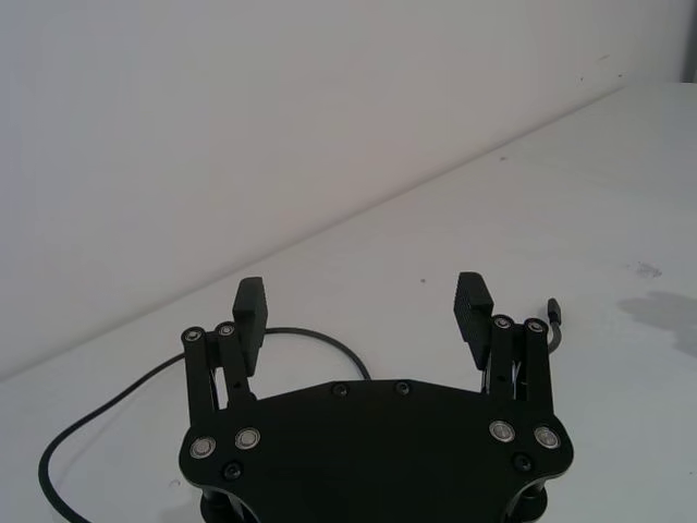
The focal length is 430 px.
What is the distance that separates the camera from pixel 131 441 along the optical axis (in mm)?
338

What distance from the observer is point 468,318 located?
15.4 cm

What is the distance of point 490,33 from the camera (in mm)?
559

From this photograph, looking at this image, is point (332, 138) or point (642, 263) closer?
point (642, 263)

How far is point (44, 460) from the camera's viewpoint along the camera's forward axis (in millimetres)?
333

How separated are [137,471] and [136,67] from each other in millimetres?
326

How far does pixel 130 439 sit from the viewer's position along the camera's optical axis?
33.9 cm

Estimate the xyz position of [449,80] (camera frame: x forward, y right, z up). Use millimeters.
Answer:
(551, 131, 237)

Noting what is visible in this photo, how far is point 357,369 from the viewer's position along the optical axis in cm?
34.8

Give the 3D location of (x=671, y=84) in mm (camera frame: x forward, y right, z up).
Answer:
(725, 553, 305)

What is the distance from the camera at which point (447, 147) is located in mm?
595

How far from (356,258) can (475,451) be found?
1.257ft

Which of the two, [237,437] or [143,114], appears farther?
[143,114]

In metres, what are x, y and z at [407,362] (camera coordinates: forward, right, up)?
(0.345, 0.049, -0.079)

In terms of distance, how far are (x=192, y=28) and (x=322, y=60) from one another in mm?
135

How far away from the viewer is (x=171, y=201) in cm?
42.1

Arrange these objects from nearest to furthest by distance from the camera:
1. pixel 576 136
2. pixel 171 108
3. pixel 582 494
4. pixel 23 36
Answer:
pixel 582 494 → pixel 23 36 → pixel 171 108 → pixel 576 136

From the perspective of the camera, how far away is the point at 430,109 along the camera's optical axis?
0.553 m

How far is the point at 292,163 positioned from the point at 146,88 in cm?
16.1

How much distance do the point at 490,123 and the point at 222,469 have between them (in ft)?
2.064

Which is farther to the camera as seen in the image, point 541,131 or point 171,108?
point 541,131

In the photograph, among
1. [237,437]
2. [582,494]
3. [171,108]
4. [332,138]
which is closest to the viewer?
[237,437]

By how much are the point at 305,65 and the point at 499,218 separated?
26.9cm
